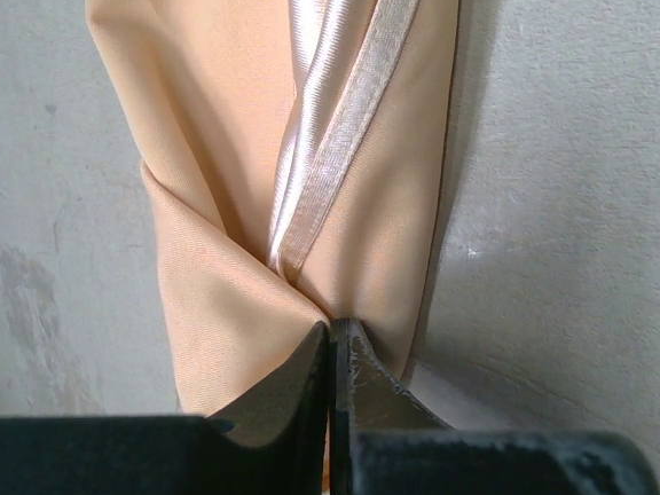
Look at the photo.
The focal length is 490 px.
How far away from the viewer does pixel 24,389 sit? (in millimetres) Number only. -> 364
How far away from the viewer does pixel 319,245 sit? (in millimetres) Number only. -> 135
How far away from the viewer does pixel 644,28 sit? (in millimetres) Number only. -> 92
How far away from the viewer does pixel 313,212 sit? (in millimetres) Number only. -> 132
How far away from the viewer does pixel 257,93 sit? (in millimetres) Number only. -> 156
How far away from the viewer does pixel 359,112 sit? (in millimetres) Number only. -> 118
